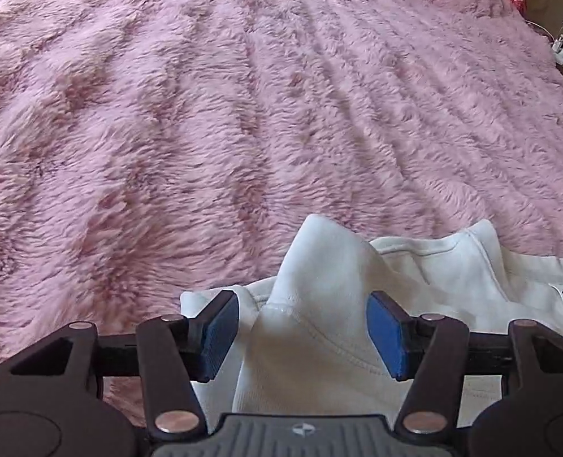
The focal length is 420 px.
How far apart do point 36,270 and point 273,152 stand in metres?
0.173

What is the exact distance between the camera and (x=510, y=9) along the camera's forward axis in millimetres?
1171

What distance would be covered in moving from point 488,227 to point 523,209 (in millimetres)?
107

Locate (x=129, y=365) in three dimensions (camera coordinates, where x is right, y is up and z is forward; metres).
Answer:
(-0.037, -0.034, 0.094)

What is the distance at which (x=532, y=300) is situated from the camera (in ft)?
0.825

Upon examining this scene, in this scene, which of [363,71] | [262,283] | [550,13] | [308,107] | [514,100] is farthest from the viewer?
[550,13]

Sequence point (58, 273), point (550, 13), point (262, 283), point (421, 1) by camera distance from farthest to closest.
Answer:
point (550, 13), point (421, 1), point (262, 283), point (58, 273)

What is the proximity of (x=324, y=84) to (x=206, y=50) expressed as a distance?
121mm

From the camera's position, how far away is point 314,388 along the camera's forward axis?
0.154m

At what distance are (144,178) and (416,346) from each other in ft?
0.591

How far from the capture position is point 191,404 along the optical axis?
0.070 meters

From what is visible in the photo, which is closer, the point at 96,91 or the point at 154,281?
the point at 154,281

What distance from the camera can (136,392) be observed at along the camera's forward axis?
0.143 m

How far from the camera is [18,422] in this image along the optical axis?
2.20 inches

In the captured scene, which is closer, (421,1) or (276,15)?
(276,15)

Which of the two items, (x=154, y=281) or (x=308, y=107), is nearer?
(x=154, y=281)

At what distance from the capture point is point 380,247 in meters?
0.231

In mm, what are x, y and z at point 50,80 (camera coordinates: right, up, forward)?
(-175, 107, 269)

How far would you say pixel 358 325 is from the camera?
0.172m

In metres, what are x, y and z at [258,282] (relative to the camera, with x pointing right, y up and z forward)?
(-0.011, -0.025, 0.196)

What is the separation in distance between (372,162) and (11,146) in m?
0.255

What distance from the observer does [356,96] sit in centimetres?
39.3

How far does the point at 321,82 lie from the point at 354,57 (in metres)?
0.125
